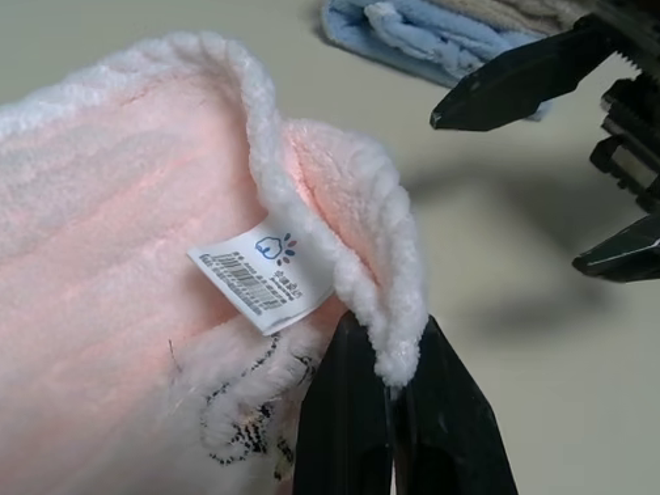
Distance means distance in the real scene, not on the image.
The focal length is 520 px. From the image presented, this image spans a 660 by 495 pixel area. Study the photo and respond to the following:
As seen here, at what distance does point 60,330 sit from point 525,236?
0.20 metres

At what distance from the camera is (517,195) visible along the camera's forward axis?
0.904 feet

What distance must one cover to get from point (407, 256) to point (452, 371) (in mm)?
26

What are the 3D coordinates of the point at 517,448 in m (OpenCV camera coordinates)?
(0.063, 0.067, 0.170)

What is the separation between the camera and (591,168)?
313mm

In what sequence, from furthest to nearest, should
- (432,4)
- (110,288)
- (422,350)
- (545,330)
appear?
(432,4)
(545,330)
(110,288)
(422,350)

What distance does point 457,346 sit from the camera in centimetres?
19.6

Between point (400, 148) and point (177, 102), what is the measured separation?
148 mm

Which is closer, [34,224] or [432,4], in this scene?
[34,224]

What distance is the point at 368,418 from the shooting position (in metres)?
0.08

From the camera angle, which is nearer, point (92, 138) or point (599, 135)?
point (92, 138)

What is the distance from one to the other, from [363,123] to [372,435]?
0.24 m

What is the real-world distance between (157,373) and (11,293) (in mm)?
45

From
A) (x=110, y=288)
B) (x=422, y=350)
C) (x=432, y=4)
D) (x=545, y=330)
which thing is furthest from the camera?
(x=432, y=4)

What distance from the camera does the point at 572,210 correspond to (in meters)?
0.28

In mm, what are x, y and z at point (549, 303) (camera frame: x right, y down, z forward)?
(95, 24, 222)

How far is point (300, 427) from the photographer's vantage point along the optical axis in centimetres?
8.1

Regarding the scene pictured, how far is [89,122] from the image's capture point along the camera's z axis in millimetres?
163

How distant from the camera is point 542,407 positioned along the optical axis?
0.600 feet

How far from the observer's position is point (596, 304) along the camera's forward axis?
0.745ft

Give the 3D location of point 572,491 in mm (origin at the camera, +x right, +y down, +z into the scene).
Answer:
(78, 78, 162)

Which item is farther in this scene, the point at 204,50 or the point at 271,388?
the point at 204,50

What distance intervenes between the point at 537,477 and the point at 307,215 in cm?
11.6
